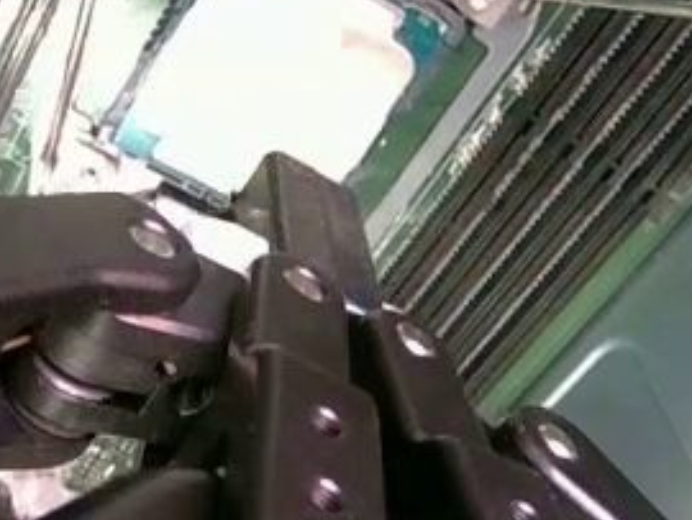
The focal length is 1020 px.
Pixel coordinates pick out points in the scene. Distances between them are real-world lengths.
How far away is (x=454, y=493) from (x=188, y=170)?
122 mm

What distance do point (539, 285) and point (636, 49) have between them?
0.177 feet

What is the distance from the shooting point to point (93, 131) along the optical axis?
0.202m

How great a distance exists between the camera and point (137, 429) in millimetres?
109

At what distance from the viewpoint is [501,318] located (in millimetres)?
232

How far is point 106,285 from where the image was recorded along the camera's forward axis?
0.329 feet

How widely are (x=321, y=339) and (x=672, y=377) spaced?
0.391 feet

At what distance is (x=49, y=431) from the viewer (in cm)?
10.6

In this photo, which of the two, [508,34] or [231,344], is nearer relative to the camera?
[231,344]

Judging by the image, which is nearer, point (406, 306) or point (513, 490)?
point (513, 490)

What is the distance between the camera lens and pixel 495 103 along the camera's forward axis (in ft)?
0.680

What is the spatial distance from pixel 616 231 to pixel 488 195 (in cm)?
2.9

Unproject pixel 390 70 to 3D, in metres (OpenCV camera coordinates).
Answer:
(0.008, -0.036, 0.196)

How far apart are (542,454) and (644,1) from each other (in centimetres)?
8.0

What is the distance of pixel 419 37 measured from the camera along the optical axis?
19.5cm

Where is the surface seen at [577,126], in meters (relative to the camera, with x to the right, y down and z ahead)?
(0.045, -0.026, 0.210)

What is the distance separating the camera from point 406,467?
10.5 centimetres

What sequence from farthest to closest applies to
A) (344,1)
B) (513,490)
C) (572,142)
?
(572,142)
(344,1)
(513,490)

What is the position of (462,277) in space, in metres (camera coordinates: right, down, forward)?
(0.025, 0.004, 0.226)

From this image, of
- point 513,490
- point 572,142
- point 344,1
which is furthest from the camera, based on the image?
point 572,142

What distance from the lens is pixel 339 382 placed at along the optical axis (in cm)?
10.1

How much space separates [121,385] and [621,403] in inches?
5.40

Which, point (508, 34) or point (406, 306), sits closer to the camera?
point (508, 34)
